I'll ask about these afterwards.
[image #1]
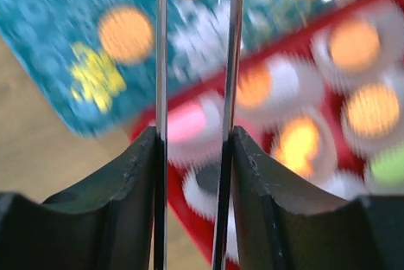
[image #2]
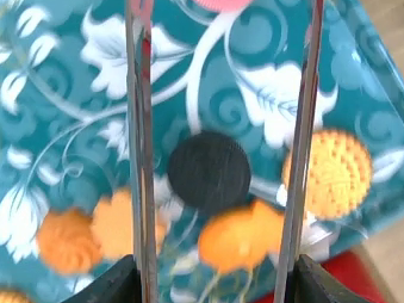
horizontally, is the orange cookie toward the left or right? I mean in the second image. right
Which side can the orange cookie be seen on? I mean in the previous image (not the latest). left
